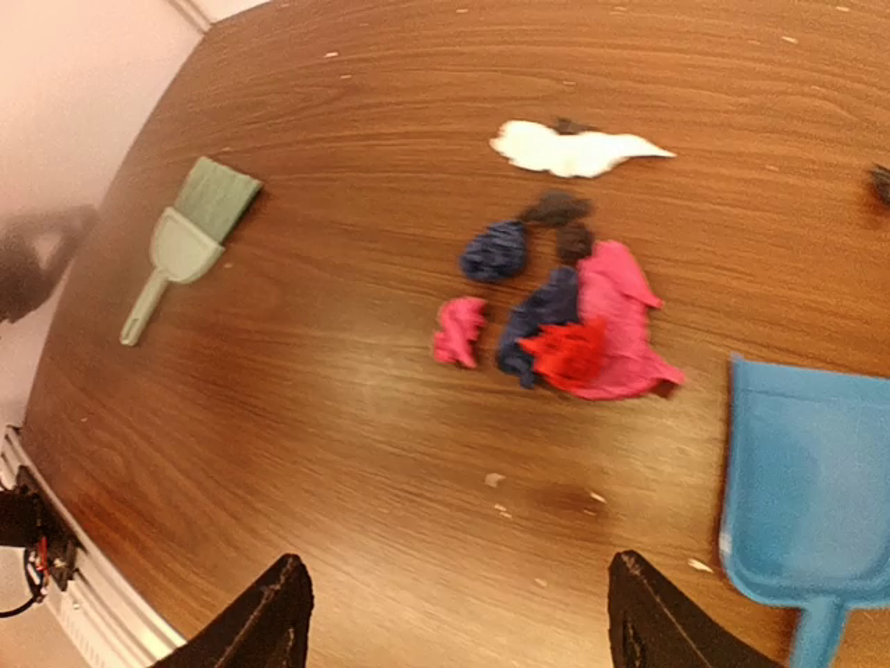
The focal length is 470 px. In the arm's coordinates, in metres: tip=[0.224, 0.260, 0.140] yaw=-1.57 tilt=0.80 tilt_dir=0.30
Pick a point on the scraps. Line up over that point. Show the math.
Scraps: at (622, 327)
Where the gripper would land: (539, 531)
Error right in the picture: about 0.047 m
Error up in the picture: about 0.092 m
Picture right, in the arm's axes = (cos(yaw), sin(yaw)) = (cos(-1.57), sin(-1.57)) = (0.001, -1.000)
Picture up, in the arm's axes = (-sin(yaw), cos(yaw)) = (1.000, 0.001)
Move = error right * picture right + error up * picture up = 0.047 * (0.001, -1.000) + 0.092 * (1.000, 0.001) = (0.092, -0.047) m
Target = tip + move = (0.224, 0.260) + (0.092, -0.047) = (0.316, 0.213) m
Length of the move = sqrt(0.092^2 + (-0.047)^2) = 0.103 m
Lined up before moving (within 0.02 m)? 0.103 >= 0.02, so no
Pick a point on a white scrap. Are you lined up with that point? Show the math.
White scrap: at (577, 146)
Where the gripper would land: (539, 531)
Error right in the picture: about 0.042 m
Error up in the picture: about 0.213 m
Picture right, in the arm's axes = (cos(yaw), sin(yaw)) = (cos(-1.57), sin(-1.57)) = (0.001, -1.000)
Picture up, in the arm's axes = (-sin(yaw), cos(yaw)) = (1.000, 0.001)
Move = error right * picture right + error up * picture up = 0.042 * (0.001, -1.000) + 0.213 * (1.000, 0.001) = (0.213, -0.042) m
Target = tip + move = (0.224, 0.260) + (0.213, -0.042) = (0.437, 0.218) m
Length of the move = sqrt(0.213^2 + (-0.042)^2) = 0.217 m
Lined up (within 0.02 m)? 0.217 >= 0.02, so no
